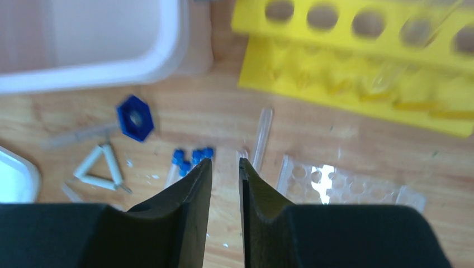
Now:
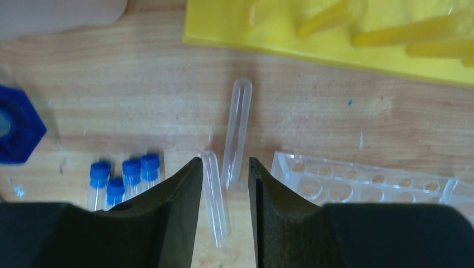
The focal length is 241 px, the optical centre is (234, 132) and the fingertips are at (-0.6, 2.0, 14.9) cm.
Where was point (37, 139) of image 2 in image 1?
[150, 131]
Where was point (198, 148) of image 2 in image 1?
[237, 147]
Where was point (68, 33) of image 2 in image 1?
[180, 78]
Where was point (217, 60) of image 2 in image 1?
[254, 96]
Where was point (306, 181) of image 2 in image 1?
[301, 178]
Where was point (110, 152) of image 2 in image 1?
[186, 144]
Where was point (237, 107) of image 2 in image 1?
[262, 125]
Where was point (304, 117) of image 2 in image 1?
[302, 134]
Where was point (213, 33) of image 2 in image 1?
[253, 83]
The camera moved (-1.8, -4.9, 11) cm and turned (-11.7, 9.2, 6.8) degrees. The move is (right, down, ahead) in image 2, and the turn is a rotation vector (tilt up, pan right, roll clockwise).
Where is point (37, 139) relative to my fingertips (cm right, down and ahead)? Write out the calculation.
Same point in image 1: (150, 131)
Lens distortion: small
Without the rotation = (150, 131) rotated by (11.7, -9.2, -6.8) degrees = (99, 93)
Shift in x = 99 − 37 = 62 px
Pixels from centre = 99 − 234 = -135 px
Depth = (focal length × move right − pixels from centre × move ahead) / shift = (241 × (-1.8) − (-135) × 11) / 62 = (-433.8 − (-1485)) / 62 = 1051.2 / 62 = 17.0 cm
Right of the camera ≈ -14.1 cm
Down from the camera ≈ 0.5 cm
Offset = (right, down, depth) − fingertips = (-14.1, 0.5, 17.0) − (-0.6, 2.0, 14.9) = (-13.5, -1.5, 2.1) cm
Between the fingers? no
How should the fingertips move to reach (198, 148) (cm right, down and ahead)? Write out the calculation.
Same point in image 1: (237, 147)
Lens distortion: small
Without the rotation = (237, 147) rotated by (11.7, -9.2, -6.8) degrees = (197, 99)
Shift in y = 99 − 148 = -49 px
Pixels from centre = 99 − 132 = -33 px
Depth = (focal length × move down − pixels from centre × move ahead) / shift = (241 × (-4.9) − (-33) × 11) / (-49) = (-1180.9 − (-363)) / (-49) = -817.9 / (-49) = 16.7 cm
Right of the camera = (x − centre x) × depth / focal length = (198 − 234) × 16.7 / 241 = -2.5 cm
Down from the camera = (y − centre y) × depth / focal length = (148 − 132) × 16.7 / 241 = 1.1 cm
Offset = (right, down, depth) − fingertips = (-2.5, 1.1, 16.7) − (-0.6, 2.0, 14.9) = (-1.9, -0.9, 1.8) cm
Between the fingers? no
